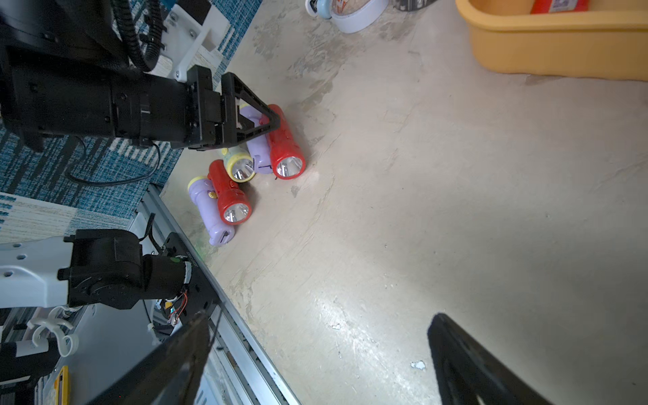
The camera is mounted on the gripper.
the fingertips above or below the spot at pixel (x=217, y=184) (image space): below
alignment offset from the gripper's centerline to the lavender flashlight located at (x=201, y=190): 206 mm left; 71 mm down
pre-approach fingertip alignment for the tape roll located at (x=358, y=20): 54 mm right; 160 mm up
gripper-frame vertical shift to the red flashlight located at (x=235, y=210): 75 mm down
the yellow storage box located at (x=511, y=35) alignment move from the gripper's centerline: 148 mm right; 116 mm up
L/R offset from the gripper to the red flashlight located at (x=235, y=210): 129 mm left
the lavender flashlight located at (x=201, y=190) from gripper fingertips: 363 mm
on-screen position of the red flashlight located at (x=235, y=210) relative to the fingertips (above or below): above
